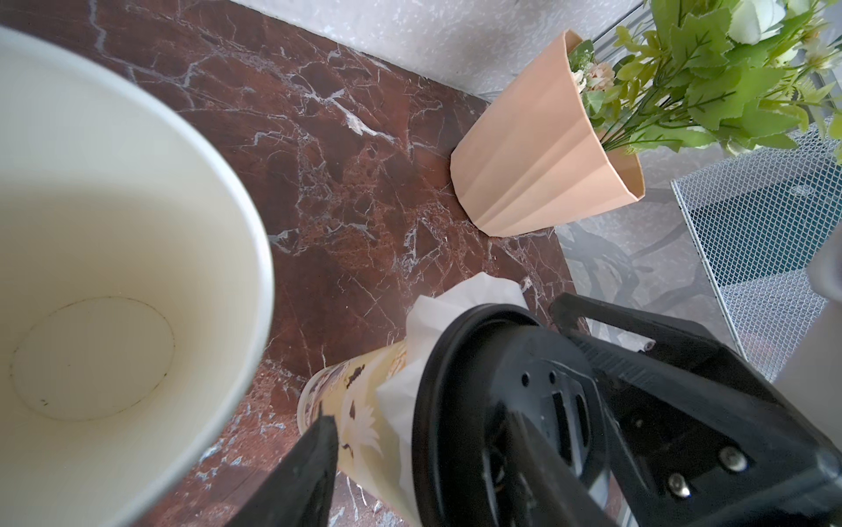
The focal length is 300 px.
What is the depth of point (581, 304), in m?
0.17
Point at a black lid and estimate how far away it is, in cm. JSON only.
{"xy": [501, 365], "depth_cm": 9.1}
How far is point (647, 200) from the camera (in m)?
0.56
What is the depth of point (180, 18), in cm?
24.2
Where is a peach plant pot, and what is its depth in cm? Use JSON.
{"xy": [536, 176], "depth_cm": 32.4}
